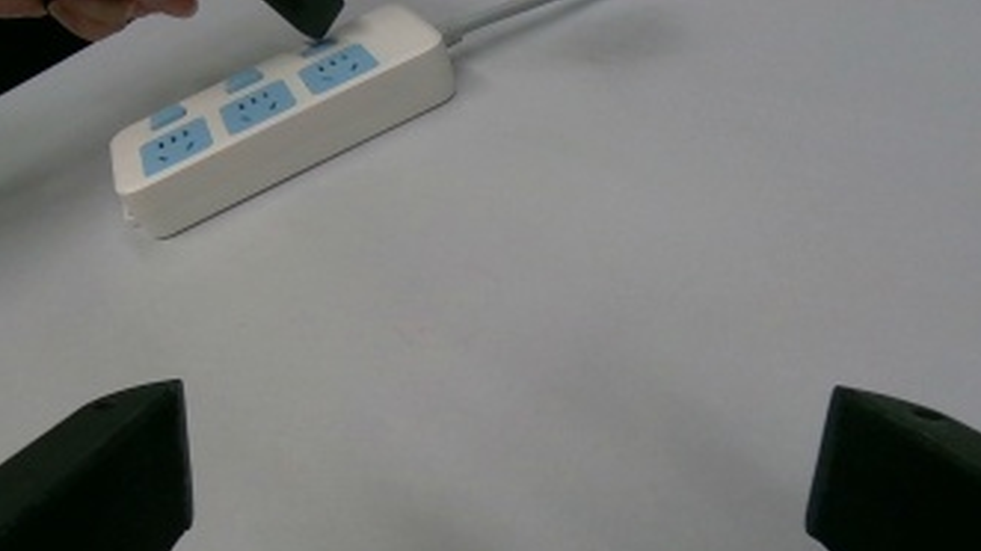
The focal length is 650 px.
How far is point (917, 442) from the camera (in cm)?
7.2
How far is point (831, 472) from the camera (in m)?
0.085
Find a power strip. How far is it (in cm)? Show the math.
Location: (294, 108)
Edge pixels: (119, 195), (442, 39)
Apparent size = √((442 - 119)² + (195 - 39)²) = 359 px
Real size ≈ 16.0 cm
Depth = focal length × real size / apparent size = 650 × 16.0 / 359 = 29.0 cm
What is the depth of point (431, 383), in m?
0.210
